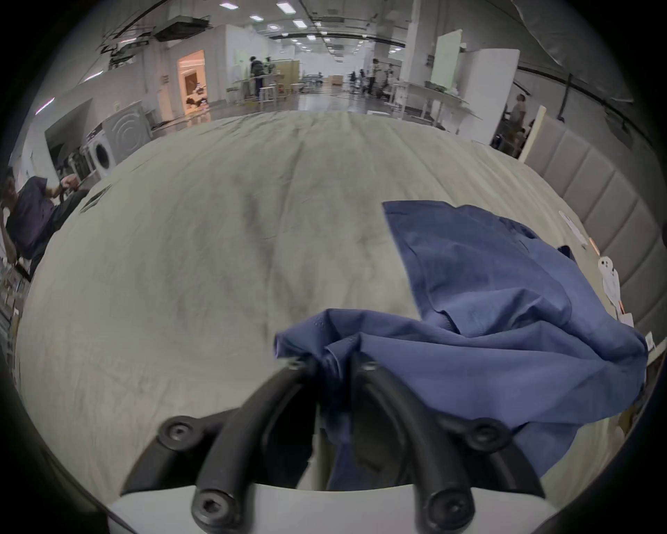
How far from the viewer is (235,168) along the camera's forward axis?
205mm

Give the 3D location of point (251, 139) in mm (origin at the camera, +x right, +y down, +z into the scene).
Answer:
(-142, -223, 278)

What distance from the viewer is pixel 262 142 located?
0.869ft

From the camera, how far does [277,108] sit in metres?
2.840

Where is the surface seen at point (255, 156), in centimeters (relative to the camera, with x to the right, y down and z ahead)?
(-10.5, -14.8, 22.5)

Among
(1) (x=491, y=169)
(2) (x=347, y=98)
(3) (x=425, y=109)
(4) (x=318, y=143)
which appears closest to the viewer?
(4) (x=318, y=143)

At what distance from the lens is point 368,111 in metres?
2.299

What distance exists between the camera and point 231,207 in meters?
0.157

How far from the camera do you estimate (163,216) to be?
149mm

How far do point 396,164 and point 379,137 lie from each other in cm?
12.8

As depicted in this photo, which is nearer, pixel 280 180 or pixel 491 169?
pixel 280 180

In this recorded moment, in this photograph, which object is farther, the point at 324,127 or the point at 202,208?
the point at 324,127

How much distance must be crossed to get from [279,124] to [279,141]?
0.436ft

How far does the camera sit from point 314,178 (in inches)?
7.50

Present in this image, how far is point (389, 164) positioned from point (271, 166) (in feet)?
0.492

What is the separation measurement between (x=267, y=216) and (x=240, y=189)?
5.8 cm

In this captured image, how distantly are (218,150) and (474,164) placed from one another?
485 millimetres

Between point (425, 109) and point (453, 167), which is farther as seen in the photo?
point (425, 109)

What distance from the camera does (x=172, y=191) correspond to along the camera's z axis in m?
0.176

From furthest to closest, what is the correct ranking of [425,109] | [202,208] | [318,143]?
[425,109] → [318,143] → [202,208]

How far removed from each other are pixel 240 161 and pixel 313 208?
0.147 metres

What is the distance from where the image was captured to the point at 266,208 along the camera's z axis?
0.514 feet

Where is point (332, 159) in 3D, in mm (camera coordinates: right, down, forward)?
(-2, -136, 225)
